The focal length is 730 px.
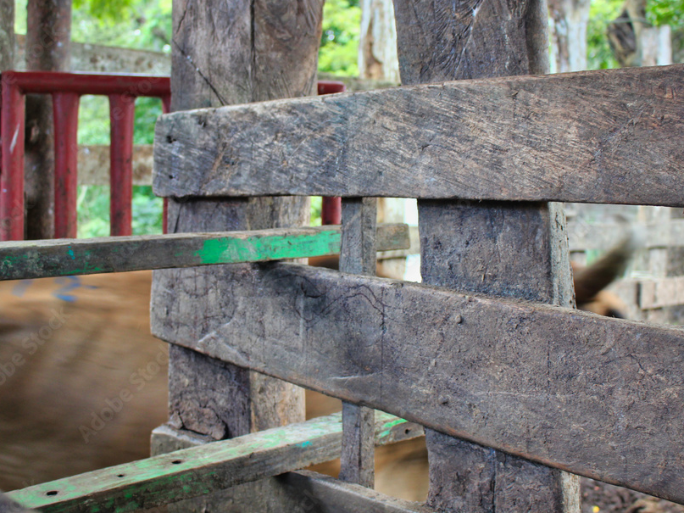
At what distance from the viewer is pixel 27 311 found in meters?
2.50

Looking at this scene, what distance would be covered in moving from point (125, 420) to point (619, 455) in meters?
1.81

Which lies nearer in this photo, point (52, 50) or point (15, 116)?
point (15, 116)

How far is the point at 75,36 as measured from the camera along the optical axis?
17384 millimetres

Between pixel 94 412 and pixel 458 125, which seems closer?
pixel 458 125

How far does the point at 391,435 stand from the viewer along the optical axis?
2197 mm

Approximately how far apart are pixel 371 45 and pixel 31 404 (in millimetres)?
5238

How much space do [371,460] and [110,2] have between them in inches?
262

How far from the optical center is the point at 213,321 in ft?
6.80

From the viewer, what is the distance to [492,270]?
4.86 feet

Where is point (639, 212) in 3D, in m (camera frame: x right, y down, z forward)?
(2.66, -0.39, 6.50)

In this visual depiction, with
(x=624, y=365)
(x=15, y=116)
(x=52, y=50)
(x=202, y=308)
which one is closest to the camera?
(x=624, y=365)

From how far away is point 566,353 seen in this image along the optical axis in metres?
1.29

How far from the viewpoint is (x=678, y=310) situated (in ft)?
23.0

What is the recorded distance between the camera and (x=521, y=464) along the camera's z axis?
4.81 ft

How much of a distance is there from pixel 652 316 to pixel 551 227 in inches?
215

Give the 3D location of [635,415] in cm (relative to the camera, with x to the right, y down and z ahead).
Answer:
(49, 26, 121)

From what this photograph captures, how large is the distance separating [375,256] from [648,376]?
0.72 m

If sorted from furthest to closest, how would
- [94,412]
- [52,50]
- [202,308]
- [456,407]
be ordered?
1. [52,50]
2. [94,412]
3. [202,308]
4. [456,407]

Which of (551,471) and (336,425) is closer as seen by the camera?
(551,471)

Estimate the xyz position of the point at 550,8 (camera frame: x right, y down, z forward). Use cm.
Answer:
(205, -243, 714)

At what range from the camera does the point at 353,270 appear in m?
1.72

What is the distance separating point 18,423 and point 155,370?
0.47m
